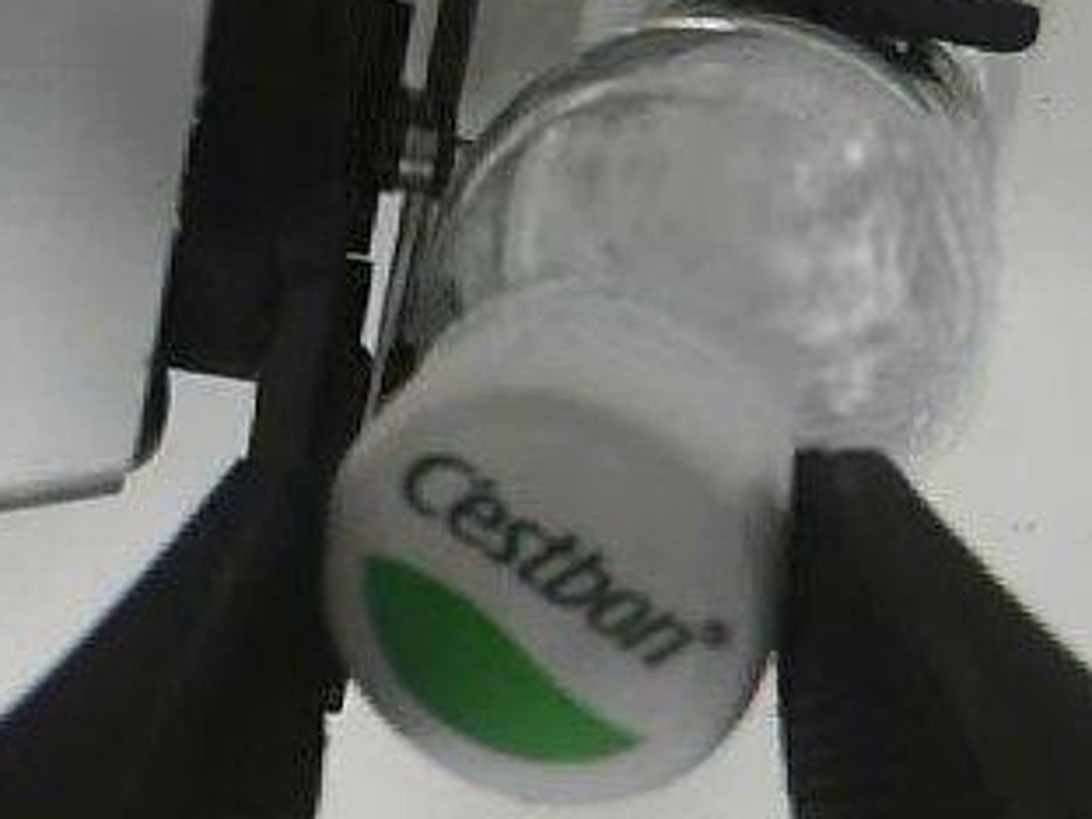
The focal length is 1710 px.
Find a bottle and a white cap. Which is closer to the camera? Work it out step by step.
Bottle: at (705, 260), depth ≈ 16.7 cm
White cap: at (558, 516), depth ≈ 10.8 cm
Comparison: 10.8 < 16.7
Closer to the camera: white cap
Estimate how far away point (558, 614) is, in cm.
10.8
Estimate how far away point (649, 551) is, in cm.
10.7
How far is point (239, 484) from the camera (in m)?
0.112
